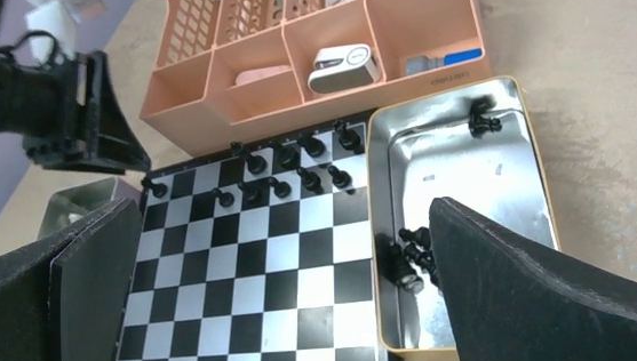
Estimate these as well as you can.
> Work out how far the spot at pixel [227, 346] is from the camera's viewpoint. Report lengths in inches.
about 16.2 inches
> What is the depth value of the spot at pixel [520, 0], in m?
about 0.453 meters
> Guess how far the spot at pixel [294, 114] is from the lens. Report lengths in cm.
about 46.8 centimeters
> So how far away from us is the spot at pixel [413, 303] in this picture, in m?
about 0.372 meters
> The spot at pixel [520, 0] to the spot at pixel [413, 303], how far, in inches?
about 11.4 inches
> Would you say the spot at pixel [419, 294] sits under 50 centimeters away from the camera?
yes
